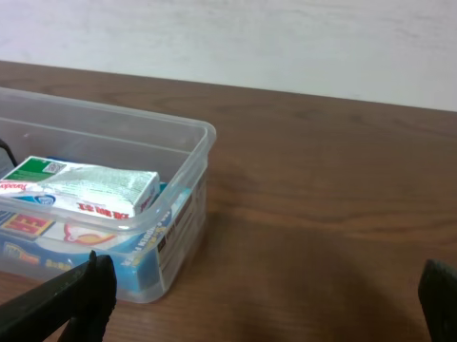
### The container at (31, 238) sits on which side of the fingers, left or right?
left

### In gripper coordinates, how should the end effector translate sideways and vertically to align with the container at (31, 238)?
Left by 0.171 meters; down by 0.067 meters

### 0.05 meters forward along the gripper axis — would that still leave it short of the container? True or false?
True

